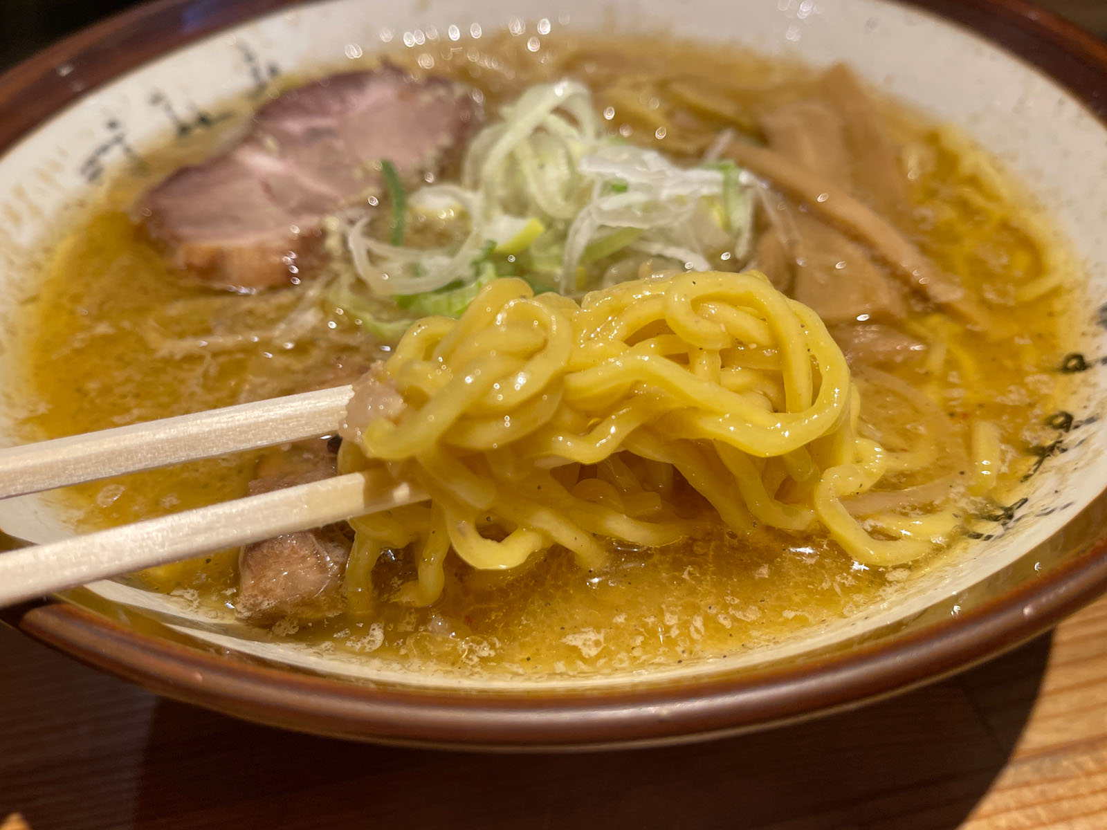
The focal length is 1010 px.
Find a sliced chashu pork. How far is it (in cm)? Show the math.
Position in the image: (302, 175)
Edges: (165, 252), (457, 86)
Size in the image = √((457 − 165)² + (252 − 86)²) = 336 px
True size ≈ 6.5 cm
Distance = focal length × true size ÷ size in the image = 1010 × 6.5 ÷ 336 = 19.5 cm
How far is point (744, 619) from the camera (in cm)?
13.3
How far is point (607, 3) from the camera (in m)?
0.230
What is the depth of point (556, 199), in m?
0.177
